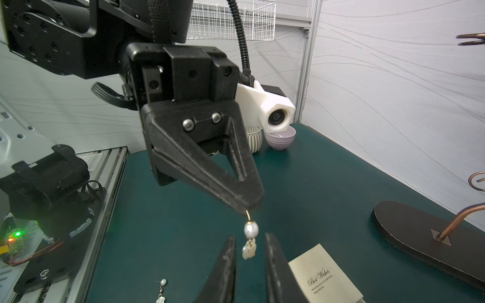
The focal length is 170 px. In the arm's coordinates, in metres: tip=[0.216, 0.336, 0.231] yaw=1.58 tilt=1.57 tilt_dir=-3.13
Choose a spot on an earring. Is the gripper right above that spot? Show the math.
Earring: at (253, 227)
Spot straight below the gripper: (246, 245)
Offset right in the picture ≈ 0.003 m
Offset up in the picture ≈ 0.003 m
Picture right, in the arm's axes = (cos(yaw), sin(yaw)) = (cos(1.58), sin(1.58)) = (-0.009, 1.000)
Picture up, in the arm's axes = (-sin(yaw), cos(yaw)) = (-1.000, -0.009)
Move = offset right × picture right + offset up × picture up = 0.003 × (-0.009, 1.000) + 0.003 × (-1.000, -0.009) = (-0.003, 0.003) m
Target = tip + move = (0.216, 0.336) + (-0.003, 0.003) = (0.213, 0.339) m
Distance to move = √((-0.003)² + 0.003²) = 0.004 m
Lined up (within 0.02 m)? 0.004 < 0.02, so yes
